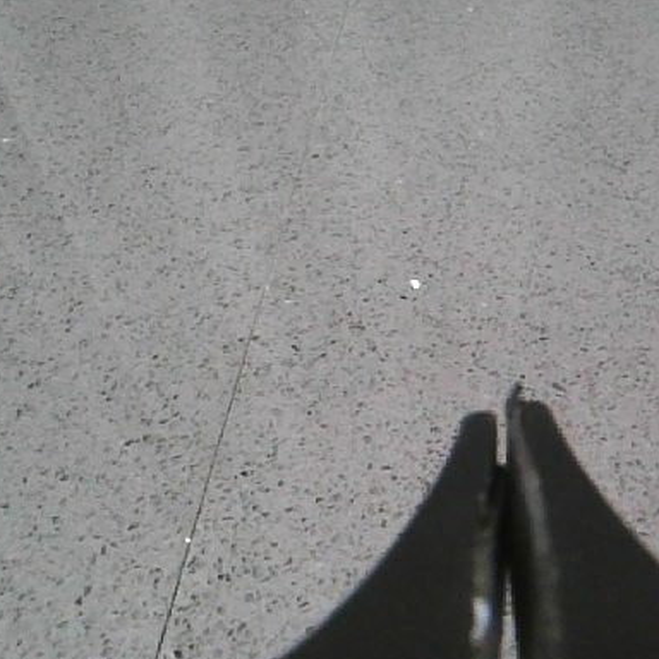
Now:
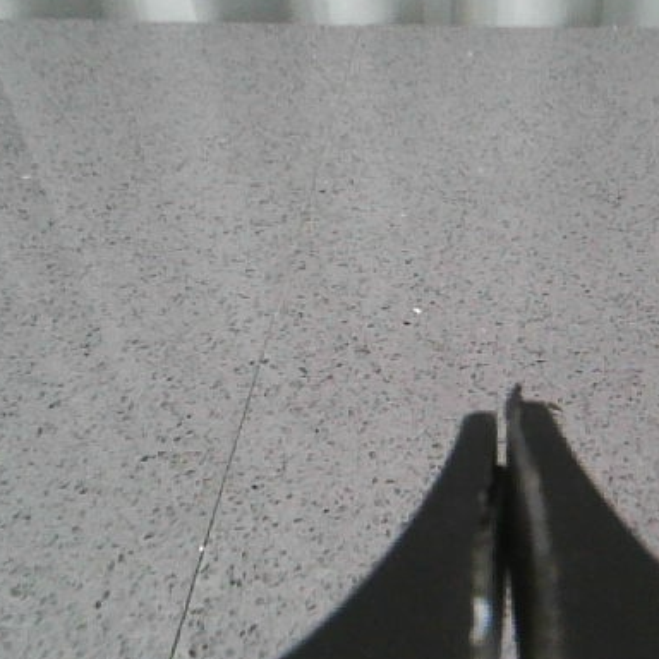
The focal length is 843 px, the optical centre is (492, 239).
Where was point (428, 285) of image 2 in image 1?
[426, 257]
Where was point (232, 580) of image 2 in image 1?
[220, 575]
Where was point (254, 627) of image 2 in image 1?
[243, 625]
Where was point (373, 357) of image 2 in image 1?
[368, 334]
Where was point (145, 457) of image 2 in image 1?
[128, 441]
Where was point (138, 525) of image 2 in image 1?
[121, 515]
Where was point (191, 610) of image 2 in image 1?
[177, 607]
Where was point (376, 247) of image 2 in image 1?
[372, 216]
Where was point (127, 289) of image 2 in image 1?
[111, 260]
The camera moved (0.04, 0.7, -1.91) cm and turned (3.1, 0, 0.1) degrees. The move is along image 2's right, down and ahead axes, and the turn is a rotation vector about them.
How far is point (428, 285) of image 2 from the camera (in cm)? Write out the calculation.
Match in image 1: (426, 257)
Lens distortion: small
Without the rotation = (426, 257) rotated by (-3.1, 0, -0.1) degrees = (426, 303)
Disparity in y = 303 - 285 = 18 px
Pixels from centre = 303 - 239 = 64 px
Depth = (focal length * move down - pixels from centre * move ahead) / disparity = (843 * 0.7 - 64 * (-1.91)) / 18 = (590.1 - (-122.24)) / 18 = 712.34 / 18 = 39.6 cm
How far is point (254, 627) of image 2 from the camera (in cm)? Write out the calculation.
Match in image 1: (243, 625)
Lens distortion: small
Without the rotation = (243, 625) rotated by (-3.1, 0, -0.1) degrees = (237, 682)
Disparity in y = 682 - 627 = 55 px
Pixels from centre = 682 - 239 = 443 px
Depth = (focal length * move down - pixels from centre * move ahead) / disparity = (843 * 0.7 - 443 * (-1.91)) / 55 = (590.1 - (-846.13)) / 55 = 1436.23 / 55 = 26.1 cm
